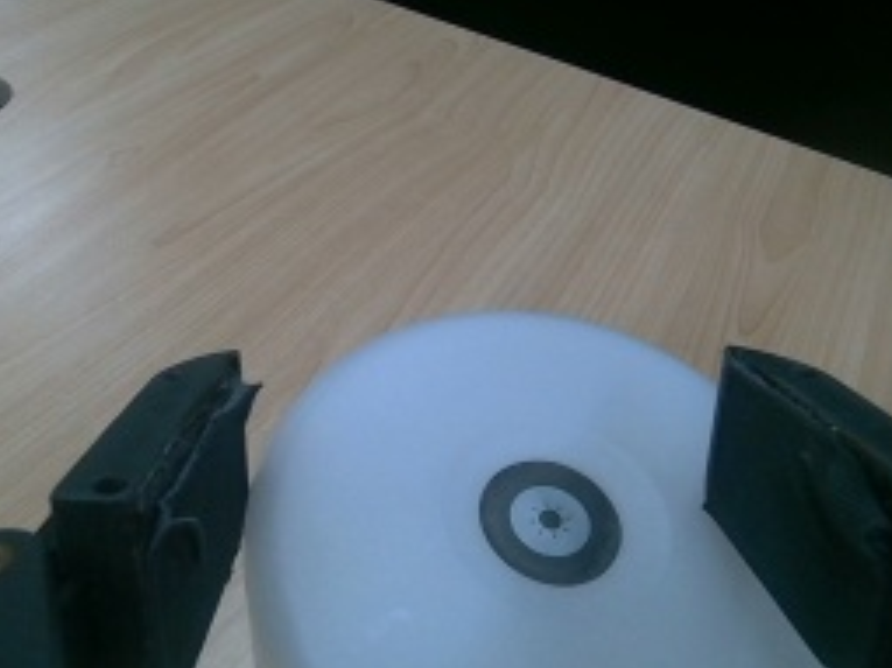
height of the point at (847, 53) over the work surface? ~25 mm
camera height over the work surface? ~205 mm
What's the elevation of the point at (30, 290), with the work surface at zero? ~0 mm
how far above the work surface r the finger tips ~120 mm
